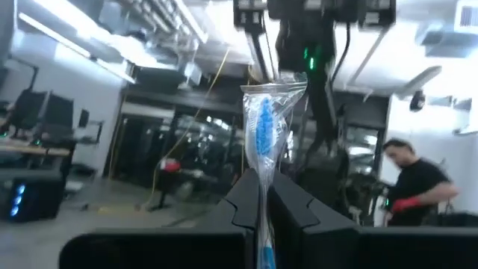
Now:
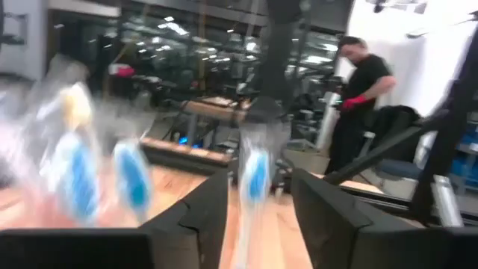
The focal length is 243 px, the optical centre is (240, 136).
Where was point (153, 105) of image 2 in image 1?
[194, 197]
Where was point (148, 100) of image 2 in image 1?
[190, 191]
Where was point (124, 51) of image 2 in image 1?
[174, 147]
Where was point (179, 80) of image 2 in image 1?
[220, 173]
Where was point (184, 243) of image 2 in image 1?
on the gripper
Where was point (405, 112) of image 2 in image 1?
[473, 218]
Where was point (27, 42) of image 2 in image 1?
[99, 142]
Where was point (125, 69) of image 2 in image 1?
[173, 164]
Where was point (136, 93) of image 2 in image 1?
[179, 184]
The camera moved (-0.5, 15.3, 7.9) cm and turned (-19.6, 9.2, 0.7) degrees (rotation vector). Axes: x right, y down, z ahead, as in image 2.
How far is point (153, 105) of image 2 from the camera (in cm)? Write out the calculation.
In image 1: (194, 197)
Lens distortion: small
Without the rotation = (194, 197) rotated by (19.6, -9.2, -0.7) degrees = (154, 114)
Parallax in y = 114 − 105 = 9 px, too small to triangulate
Estimated depth ≈ 435.7 cm
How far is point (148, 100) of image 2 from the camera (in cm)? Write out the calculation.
In image 1: (190, 191)
Lens distortion: small
Without the rotation = (190, 191) rotated by (19.6, -9.2, -0.7) degrees = (149, 108)
Parallax in y = 108 − 100 = 8 px, too small to triangulate
Estimated depth ≈ 432.8 cm
